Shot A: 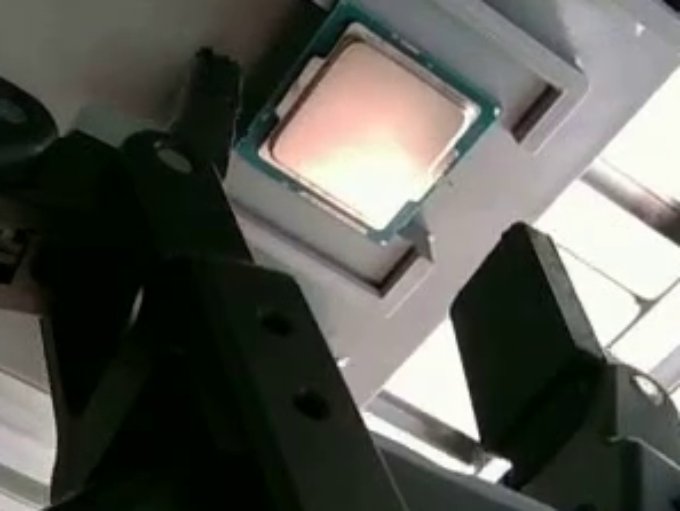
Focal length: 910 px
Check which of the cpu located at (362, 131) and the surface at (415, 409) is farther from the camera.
the surface at (415, 409)
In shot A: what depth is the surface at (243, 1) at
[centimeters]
~17.1 cm
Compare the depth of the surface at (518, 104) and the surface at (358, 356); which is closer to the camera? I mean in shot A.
the surface at (518, 104)
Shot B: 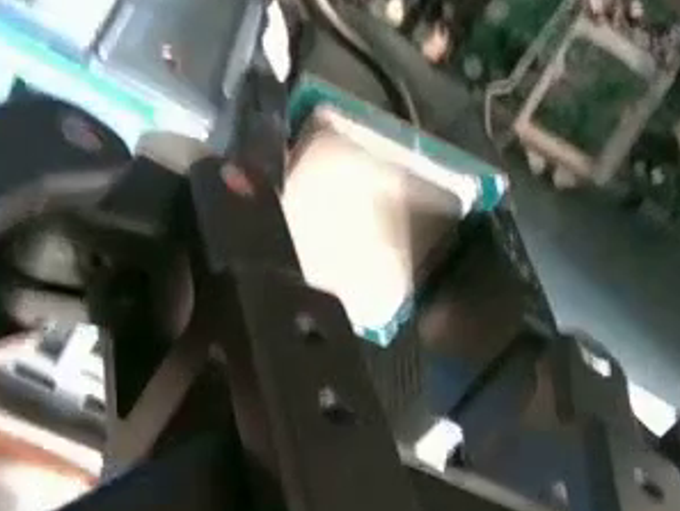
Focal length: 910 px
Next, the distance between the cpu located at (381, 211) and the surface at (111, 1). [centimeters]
~8.8 cm
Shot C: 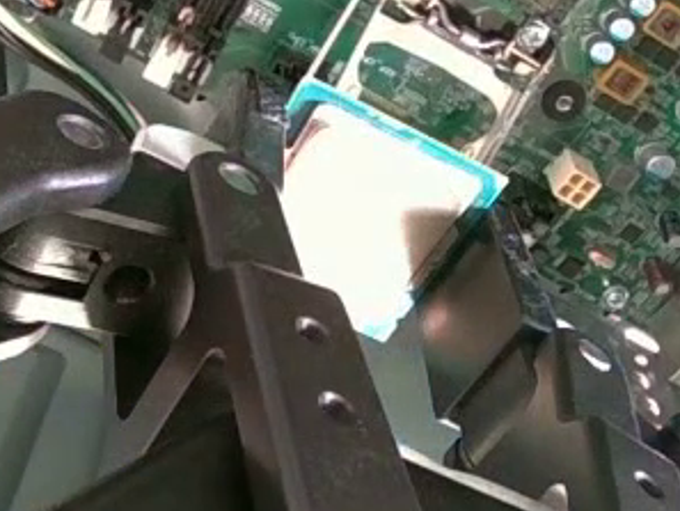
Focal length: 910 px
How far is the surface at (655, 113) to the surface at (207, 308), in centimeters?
~19.2 cm
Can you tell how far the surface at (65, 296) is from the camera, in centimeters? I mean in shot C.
~10.7 cm
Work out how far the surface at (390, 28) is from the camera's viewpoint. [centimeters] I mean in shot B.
~35.7 cm
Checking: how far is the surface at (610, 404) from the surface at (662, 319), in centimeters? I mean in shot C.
~18.3 cm
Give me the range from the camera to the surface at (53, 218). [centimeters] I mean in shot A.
~10.7 cm
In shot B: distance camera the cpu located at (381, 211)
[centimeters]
~15.2 cm
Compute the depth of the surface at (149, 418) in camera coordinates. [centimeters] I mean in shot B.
~10.0 cm
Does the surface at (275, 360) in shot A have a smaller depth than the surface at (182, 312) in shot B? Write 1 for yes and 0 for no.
1
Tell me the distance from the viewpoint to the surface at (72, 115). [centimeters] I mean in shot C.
~10.6 cm
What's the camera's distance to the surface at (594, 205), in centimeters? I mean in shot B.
~37.9 cm
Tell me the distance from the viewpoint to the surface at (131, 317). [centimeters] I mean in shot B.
~11.1 cm
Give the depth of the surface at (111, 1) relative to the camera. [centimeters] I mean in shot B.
~19.8 cm
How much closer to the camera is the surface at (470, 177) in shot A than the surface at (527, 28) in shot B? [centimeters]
16.3 cm
